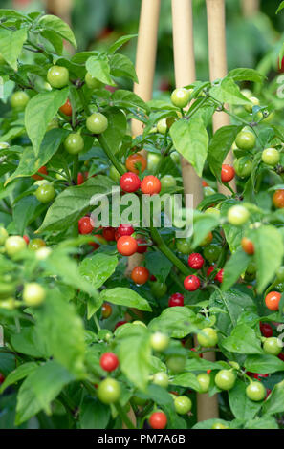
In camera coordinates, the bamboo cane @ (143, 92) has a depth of 0.652 meters.
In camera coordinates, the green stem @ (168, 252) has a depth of 0.586 meters.
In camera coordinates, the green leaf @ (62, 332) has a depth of 0.419 meters.
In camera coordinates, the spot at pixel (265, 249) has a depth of 0.441 meters.
